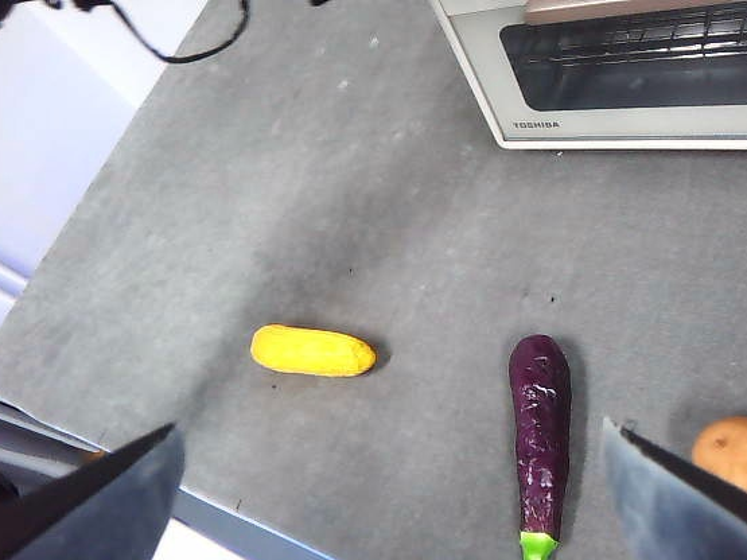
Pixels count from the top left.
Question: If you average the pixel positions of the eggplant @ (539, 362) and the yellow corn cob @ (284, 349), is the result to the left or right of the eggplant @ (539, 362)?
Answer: left

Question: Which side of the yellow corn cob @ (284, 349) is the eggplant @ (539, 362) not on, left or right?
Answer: left

